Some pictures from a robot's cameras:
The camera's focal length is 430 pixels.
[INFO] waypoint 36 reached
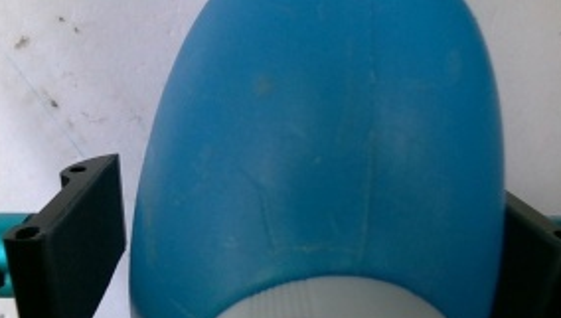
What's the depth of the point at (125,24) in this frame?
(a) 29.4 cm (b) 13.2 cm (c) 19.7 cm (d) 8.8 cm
(c)
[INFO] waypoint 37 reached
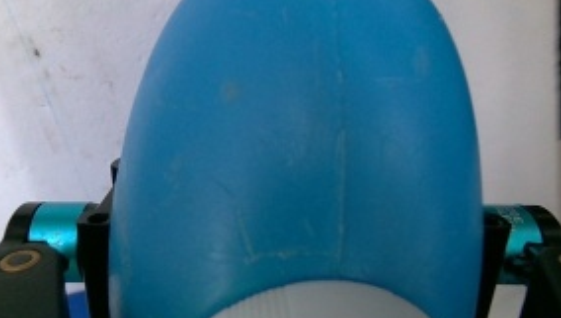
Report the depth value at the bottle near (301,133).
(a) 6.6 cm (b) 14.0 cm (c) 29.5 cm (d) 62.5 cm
(a)
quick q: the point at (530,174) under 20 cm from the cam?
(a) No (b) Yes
(a)
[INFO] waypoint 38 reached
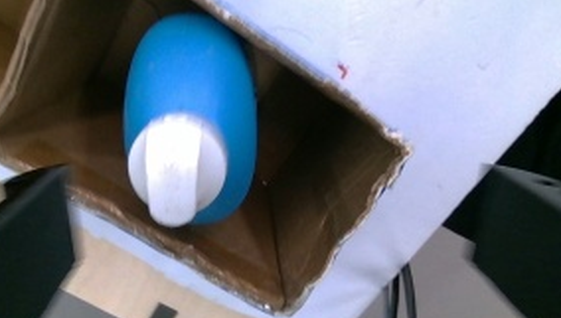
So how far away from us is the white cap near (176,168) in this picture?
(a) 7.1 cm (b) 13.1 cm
(b)
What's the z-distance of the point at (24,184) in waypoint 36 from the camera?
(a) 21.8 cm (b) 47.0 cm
(a)
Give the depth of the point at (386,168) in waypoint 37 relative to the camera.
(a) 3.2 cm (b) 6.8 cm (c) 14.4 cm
(b)
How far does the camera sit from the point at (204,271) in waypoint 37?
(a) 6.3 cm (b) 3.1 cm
(a)
